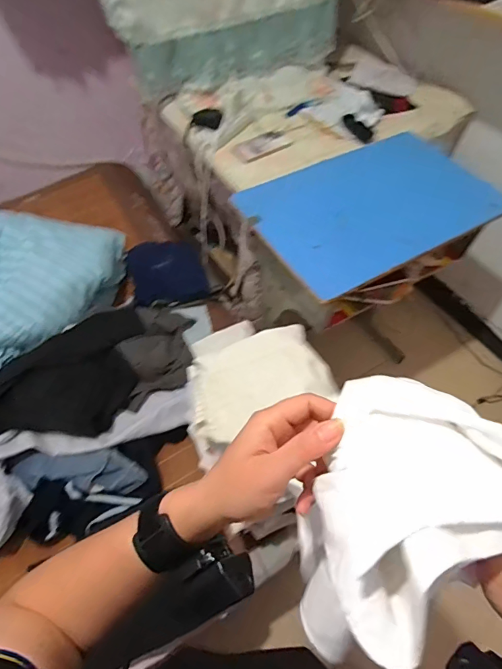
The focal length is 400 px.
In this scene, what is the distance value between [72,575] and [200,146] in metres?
1.176

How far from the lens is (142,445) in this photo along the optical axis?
0.938m

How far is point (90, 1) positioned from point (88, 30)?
0.085 m

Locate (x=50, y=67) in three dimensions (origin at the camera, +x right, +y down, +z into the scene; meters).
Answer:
(-0.700, -0.934, 1.497)

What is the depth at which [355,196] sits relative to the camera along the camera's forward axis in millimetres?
1154

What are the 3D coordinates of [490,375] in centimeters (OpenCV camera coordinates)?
(101.7, 17.3, 167.9)

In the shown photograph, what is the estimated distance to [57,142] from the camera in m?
1.689

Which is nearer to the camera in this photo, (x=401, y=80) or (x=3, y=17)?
(x=3, y=17)

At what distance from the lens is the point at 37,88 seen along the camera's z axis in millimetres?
1527

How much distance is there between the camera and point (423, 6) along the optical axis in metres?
1.213

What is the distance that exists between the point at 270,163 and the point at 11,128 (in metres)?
1.100

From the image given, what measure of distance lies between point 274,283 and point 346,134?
0.507m

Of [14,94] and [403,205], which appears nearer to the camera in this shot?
[403,205]

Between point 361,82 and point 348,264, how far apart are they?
0.730 meters

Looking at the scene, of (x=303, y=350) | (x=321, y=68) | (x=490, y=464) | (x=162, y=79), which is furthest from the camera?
(x=321, y=68)

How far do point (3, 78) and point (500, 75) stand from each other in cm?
161.6

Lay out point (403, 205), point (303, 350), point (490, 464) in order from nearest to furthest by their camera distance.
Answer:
1. point (490, 464)
2. point (303, 350)
3. point (403, 205)

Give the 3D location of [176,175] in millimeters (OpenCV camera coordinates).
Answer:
(-308, -659, 1736)

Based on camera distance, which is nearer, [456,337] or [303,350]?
[303,350]

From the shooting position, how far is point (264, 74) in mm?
1375

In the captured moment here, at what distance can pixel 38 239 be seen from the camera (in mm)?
1183

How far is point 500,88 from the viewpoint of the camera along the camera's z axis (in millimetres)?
1254

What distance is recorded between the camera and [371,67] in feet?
4.802
